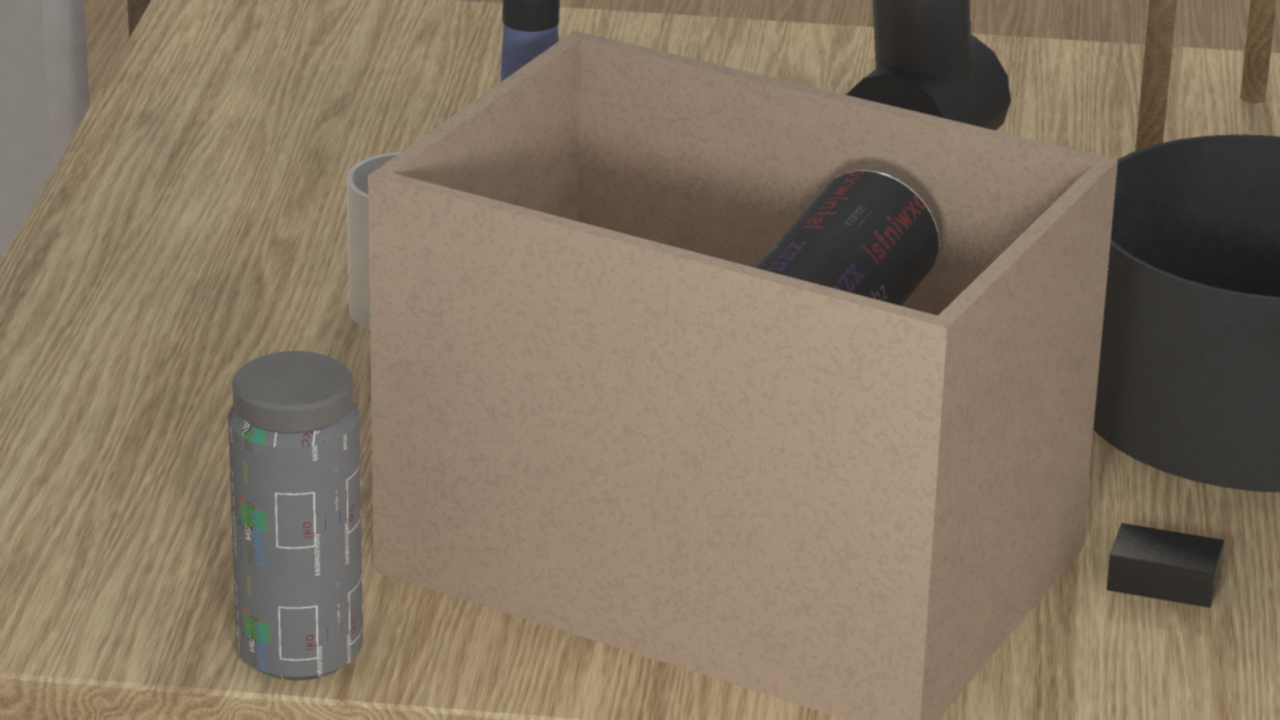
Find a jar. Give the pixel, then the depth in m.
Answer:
[296,515], 1.740 m

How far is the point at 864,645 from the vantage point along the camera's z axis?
174.8cm

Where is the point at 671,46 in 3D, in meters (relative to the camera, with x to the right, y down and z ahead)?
(0.021, -0.206, 2.459)

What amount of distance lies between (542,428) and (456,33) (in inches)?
28.74

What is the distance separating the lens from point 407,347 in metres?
1.81

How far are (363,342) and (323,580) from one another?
348mm

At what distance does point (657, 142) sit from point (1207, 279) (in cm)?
37.5

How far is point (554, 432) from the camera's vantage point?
178.4 centimetres

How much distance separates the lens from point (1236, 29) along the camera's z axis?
442.8cm

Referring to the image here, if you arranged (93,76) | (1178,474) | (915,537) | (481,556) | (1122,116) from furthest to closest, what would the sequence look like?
1. (93,76)
2. (1122,116)
3. (1178,474)
4. (481,556)
5. (915,537)

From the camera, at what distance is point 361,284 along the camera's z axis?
6.872 ft

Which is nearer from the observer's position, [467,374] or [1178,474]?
[467,374]

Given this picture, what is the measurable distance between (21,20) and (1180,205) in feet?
4.76

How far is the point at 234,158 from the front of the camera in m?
2.29

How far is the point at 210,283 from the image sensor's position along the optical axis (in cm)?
214.9

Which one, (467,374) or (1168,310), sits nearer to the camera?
(467,374)

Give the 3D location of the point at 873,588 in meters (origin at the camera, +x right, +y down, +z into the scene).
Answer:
(0.108, 0.106, 1.731)

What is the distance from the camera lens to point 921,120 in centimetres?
184.2
